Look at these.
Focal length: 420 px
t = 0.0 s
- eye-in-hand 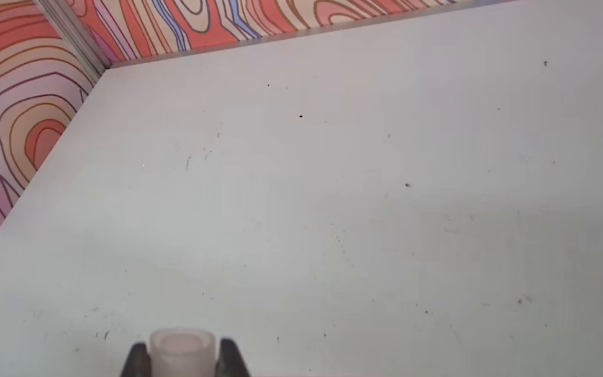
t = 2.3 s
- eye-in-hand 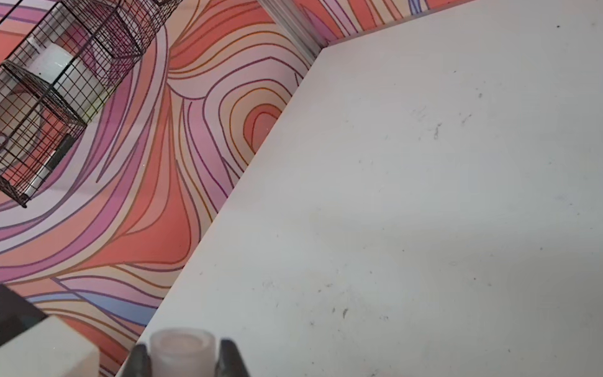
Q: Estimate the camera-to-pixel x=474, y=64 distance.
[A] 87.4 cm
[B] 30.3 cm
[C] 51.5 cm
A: [C]
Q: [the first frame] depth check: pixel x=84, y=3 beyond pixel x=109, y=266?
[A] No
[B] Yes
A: [B]
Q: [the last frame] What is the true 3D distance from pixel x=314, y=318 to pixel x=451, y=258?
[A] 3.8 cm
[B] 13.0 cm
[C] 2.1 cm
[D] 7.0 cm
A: [B]
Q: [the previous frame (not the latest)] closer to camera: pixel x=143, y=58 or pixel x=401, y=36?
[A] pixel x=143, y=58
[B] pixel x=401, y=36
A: [B]
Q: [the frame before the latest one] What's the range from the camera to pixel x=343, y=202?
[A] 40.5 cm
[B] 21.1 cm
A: [A]
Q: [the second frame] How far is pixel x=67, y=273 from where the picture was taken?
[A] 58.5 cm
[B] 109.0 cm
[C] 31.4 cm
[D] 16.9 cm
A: [A]
